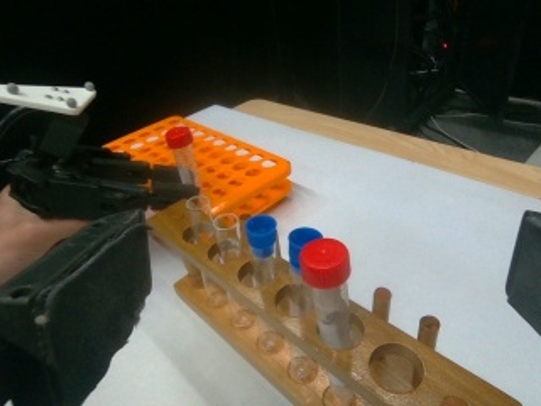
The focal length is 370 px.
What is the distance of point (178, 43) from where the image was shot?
1259 mm

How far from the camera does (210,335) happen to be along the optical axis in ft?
0.93

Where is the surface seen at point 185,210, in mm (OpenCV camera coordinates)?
(-62, 6, 274)

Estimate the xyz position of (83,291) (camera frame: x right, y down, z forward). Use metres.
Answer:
(-0.033, 0.016, 0.066)

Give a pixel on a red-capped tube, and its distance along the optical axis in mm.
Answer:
(325,279), 146 mm

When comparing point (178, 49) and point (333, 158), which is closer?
point (333, 158)

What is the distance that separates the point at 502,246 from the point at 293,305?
22.7 centimetres

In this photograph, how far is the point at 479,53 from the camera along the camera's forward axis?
163.0 centimetres

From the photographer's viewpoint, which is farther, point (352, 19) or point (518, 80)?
point (518, 80)

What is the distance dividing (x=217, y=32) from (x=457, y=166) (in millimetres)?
1200

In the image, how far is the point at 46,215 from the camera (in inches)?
11.23

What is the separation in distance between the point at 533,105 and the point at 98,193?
219.8cm

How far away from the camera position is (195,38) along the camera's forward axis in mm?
1315

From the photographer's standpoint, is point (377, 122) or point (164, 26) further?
point (377, 122)

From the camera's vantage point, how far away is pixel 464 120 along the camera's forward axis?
1.79m

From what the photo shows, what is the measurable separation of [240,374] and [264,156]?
0.23 m

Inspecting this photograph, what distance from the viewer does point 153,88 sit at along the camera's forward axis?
1214 millimetres

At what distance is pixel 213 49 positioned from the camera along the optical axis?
140.5 cm
